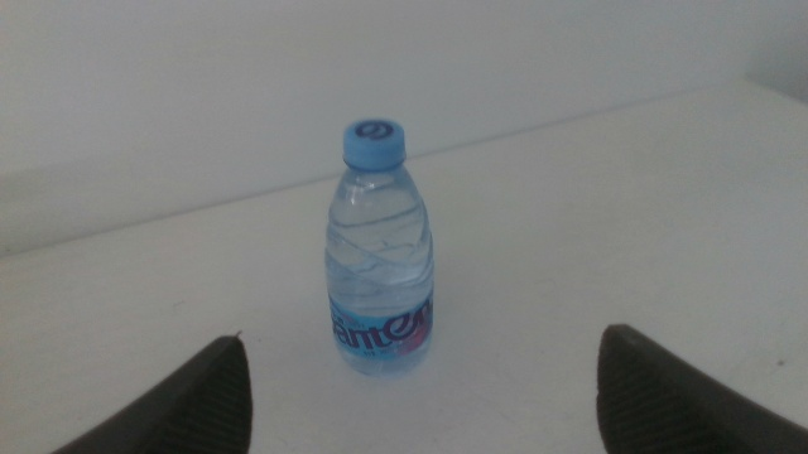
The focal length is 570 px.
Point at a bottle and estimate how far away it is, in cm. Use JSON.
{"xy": [378, 257], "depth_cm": 31.2}
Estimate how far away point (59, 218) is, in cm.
47.8
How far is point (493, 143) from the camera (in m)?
0.637
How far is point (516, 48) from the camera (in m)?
0.567
